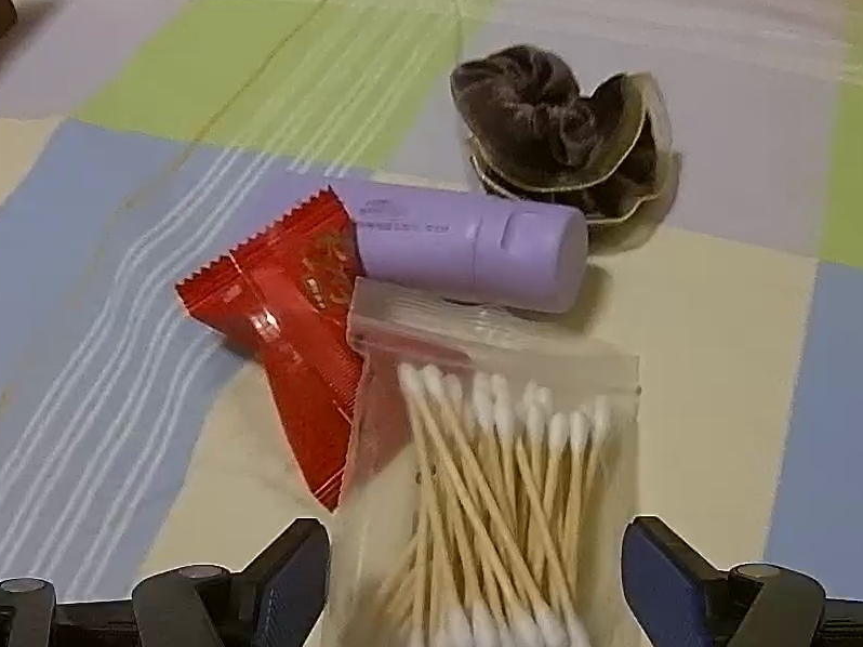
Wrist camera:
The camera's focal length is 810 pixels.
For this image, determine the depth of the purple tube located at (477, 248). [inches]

around 8.1 in

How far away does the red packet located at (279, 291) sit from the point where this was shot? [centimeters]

around 20.0 cm

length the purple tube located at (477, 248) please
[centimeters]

around 6.2 cm

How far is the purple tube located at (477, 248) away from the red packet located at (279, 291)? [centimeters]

around 5.2 cm

